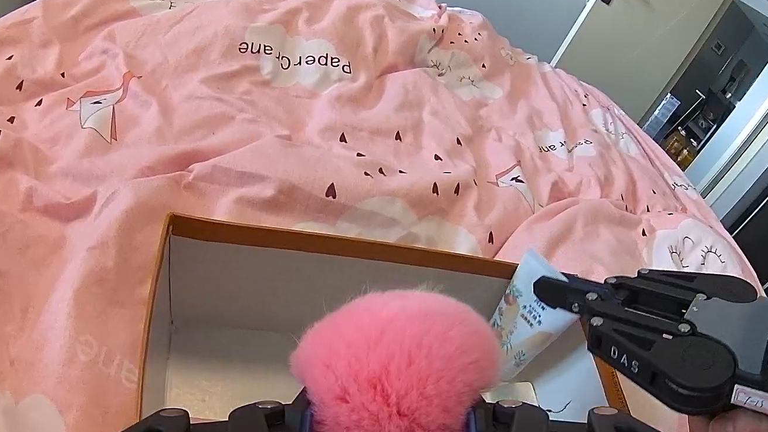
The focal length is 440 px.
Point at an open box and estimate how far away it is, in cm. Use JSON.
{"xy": [155, 301], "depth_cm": 19.4}
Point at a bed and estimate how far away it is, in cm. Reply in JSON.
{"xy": [272, 137], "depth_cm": 39.8}
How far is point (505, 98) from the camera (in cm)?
80.5
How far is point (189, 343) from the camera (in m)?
0.288
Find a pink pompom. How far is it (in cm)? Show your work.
Position in the image: (398, 377)
Opposite edges: (309, 396), (479, 400)
Apparent size = √((479 - 309)² + (400 - 396)²) = 170 px
Actual size ≈ 4.8 cm
Depth = focal length · actual size / apparent size = 440 · 4.8 / 170 = 12.4 cm
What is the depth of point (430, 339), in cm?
12.3
